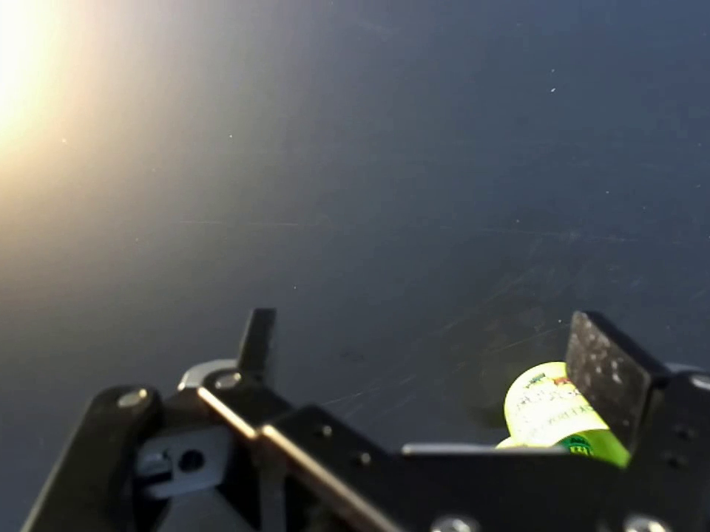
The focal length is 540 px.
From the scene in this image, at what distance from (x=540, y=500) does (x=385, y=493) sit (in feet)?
0.090

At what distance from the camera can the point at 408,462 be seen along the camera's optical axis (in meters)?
0.092

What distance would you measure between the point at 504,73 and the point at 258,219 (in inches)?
8.33

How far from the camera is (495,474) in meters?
0.092

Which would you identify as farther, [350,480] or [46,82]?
[46,82]

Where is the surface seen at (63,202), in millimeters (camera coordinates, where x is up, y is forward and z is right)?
(53, 437, -242)

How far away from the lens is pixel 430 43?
1.270ft

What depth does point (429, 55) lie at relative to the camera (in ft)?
1.277

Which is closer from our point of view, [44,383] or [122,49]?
[122,49]

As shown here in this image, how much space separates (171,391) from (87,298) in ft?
0.362

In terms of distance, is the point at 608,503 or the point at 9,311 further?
the point at 9,311

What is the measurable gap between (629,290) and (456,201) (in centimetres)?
14.8

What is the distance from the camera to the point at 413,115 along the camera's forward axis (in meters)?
0.401

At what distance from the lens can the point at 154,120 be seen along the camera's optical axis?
1.358 ft

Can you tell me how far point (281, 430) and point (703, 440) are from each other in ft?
0.231

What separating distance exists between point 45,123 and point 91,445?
1.351 feet

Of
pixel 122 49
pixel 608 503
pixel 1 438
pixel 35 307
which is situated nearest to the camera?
pixel 608 503

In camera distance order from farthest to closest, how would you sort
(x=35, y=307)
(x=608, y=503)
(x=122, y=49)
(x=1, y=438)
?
(x=1, y=438) > (x=35, y=307) > (x=122, y=49) > (x=608, y=503)

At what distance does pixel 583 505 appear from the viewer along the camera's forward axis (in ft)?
0.284

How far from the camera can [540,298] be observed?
43.3 cm

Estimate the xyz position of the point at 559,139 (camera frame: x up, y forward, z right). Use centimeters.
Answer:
(9.1, 39.9, 14.6)

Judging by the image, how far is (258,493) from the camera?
102 mm

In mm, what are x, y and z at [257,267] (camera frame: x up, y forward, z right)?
(-2, 442, -80)
